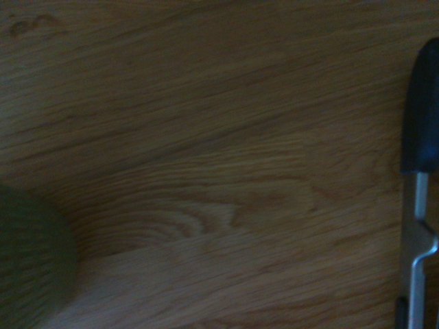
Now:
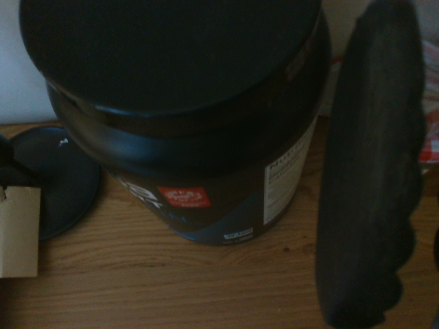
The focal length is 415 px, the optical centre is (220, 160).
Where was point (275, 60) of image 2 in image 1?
out of view
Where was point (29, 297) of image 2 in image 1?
out of view
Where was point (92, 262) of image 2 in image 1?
out of view
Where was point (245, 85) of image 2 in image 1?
out of view
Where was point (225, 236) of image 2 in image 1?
out of view
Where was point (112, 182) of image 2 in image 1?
out of view
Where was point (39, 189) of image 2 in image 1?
out of view
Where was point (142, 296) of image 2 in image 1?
out of view
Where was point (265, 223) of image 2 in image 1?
out of view
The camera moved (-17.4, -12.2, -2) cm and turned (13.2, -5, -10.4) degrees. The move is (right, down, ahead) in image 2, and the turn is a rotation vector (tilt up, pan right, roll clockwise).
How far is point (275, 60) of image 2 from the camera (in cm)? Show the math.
In image 1: out of view, so can't triangulate
Depth by eye ≈ 13.3 cm
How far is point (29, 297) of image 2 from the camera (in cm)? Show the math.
In image 1: out of view, so can't triangulate
Depth by eye ≈ 34.0 cm
